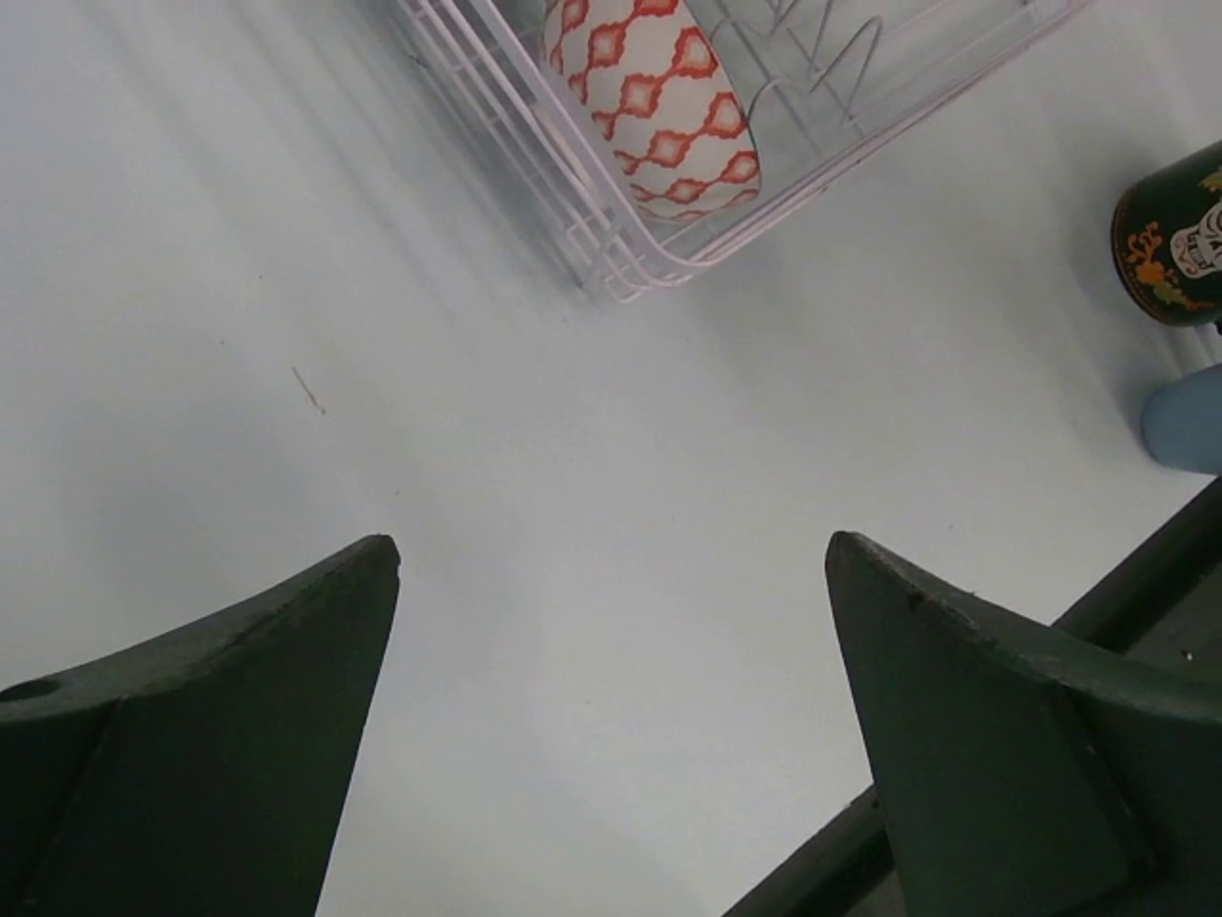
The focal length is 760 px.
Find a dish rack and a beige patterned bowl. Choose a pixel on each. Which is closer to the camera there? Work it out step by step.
Dish rack: pixel (833, 77), depth ≈ 41.8 cm
Beige patterned bowl: pixel (638, 62), depth ≈ 22.6 cm
Comparison: 22.6 < 41.8
Closer to the camera: beige patterned bowl
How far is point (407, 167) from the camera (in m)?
0.35
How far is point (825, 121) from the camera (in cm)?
41.3
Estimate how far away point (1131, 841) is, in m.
0.06
